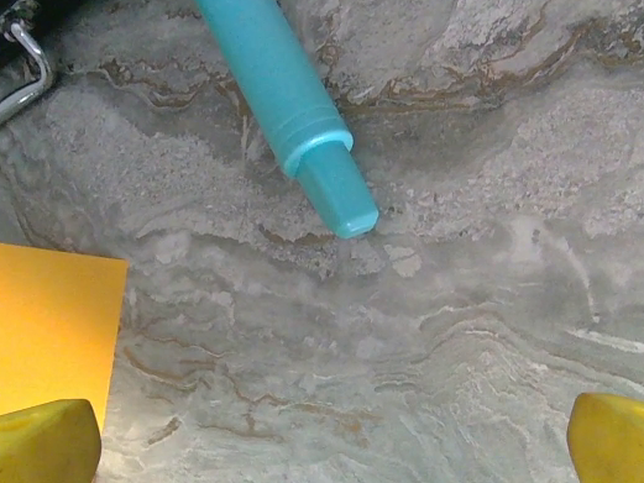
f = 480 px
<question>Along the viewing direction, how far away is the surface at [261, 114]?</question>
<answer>0.201 m</answer>
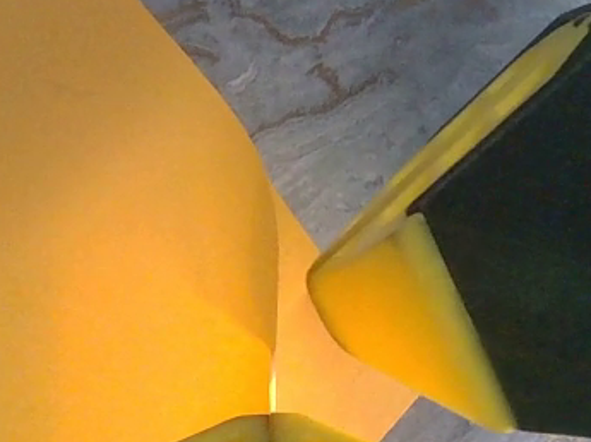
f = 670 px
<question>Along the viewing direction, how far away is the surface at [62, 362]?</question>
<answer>0.121 m</answer>
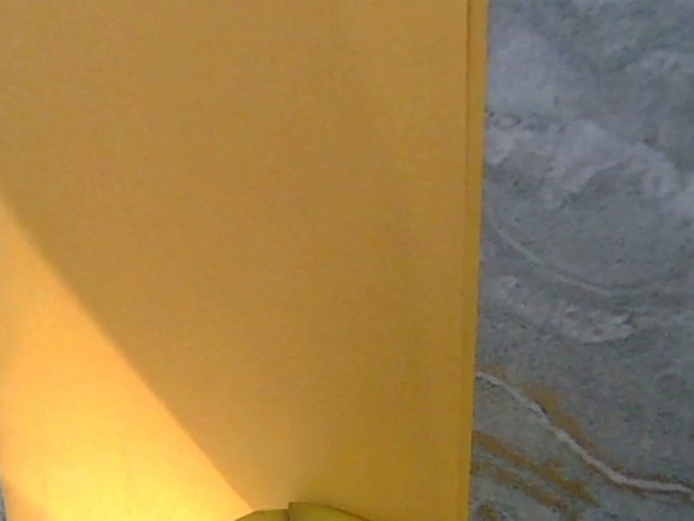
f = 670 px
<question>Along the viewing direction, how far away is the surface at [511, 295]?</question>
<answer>0.071 m</answer>
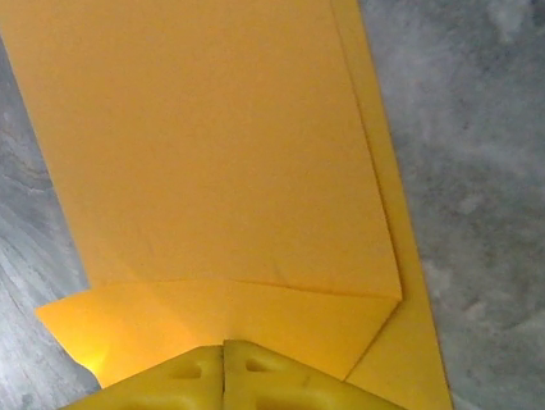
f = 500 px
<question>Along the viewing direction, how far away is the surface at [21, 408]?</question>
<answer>0.314 m</answer>
